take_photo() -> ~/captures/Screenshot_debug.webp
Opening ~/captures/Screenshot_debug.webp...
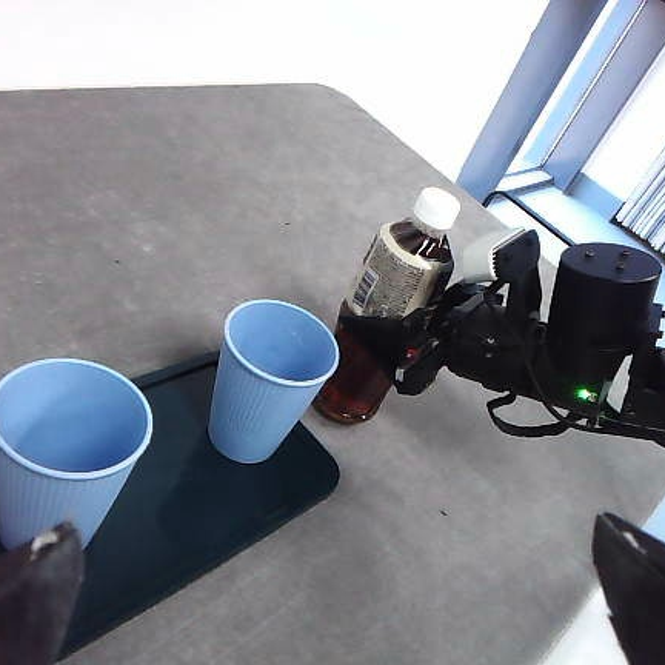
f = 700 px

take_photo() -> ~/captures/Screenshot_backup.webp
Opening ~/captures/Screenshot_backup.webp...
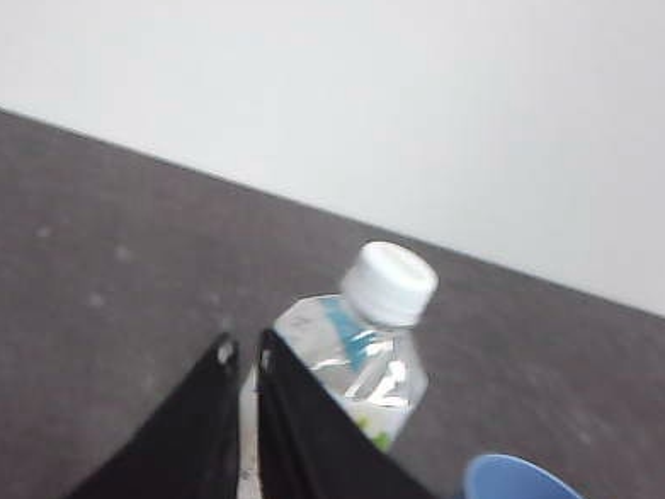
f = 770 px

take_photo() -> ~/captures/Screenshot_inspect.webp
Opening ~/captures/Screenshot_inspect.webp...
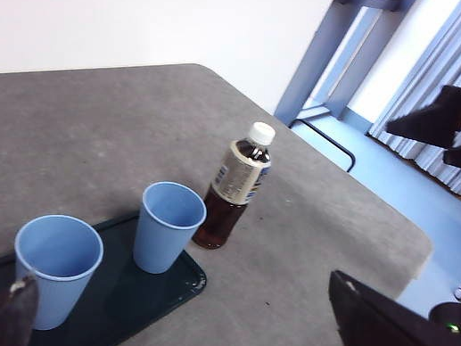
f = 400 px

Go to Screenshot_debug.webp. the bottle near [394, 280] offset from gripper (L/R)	4 centimeters to the right
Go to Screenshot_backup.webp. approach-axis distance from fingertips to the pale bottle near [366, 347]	14 centimeters
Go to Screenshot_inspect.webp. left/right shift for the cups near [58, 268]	14 centimeters to the left
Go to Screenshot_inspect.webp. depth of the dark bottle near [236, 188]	55 centimeters
